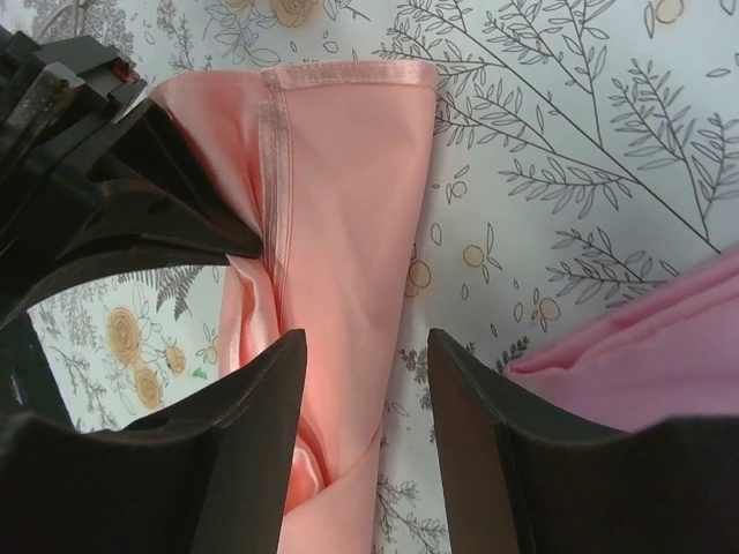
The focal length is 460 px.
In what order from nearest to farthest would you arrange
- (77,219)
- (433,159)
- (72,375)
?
(77,219), (433,159), (72,375)

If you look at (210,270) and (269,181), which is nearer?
(269,181)

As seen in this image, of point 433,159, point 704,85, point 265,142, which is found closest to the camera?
point 704,85

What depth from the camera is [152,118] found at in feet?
0.61

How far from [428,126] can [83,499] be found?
0.526ft

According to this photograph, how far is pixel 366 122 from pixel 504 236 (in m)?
0.07

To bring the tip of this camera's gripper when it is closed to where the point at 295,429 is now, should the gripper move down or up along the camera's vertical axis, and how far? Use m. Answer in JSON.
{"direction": "down", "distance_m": 0.022}

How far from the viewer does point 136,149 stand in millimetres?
173

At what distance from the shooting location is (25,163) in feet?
0.34

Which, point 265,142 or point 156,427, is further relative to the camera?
point 265,142

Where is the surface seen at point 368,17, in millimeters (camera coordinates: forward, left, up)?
(189, 0, 111)

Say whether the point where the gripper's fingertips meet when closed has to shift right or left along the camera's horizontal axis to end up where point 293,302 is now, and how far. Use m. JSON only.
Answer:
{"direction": "left", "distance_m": 0.034}

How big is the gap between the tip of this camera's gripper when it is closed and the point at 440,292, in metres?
0.05

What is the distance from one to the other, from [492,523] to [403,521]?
0.489ft

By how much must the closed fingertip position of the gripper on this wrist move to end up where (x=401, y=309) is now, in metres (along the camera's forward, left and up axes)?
(0.042, -0.015, 0.007)

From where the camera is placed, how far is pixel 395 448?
0.662ft

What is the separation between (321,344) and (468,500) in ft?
0.42

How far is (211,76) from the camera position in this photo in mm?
190

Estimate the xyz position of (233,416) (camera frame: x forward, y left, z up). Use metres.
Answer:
(0.078, 0.023, -0.023)

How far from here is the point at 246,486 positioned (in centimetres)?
7.9

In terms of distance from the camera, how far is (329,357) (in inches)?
8.04

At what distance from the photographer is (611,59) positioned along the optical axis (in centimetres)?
14.5

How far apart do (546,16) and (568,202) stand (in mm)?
64

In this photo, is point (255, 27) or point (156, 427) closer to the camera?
point (156, 427)

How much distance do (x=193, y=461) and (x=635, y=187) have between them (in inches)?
5.86

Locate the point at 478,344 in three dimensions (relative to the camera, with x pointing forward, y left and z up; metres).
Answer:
(0.177, -0.042, -0.024)

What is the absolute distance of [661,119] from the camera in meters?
0.14
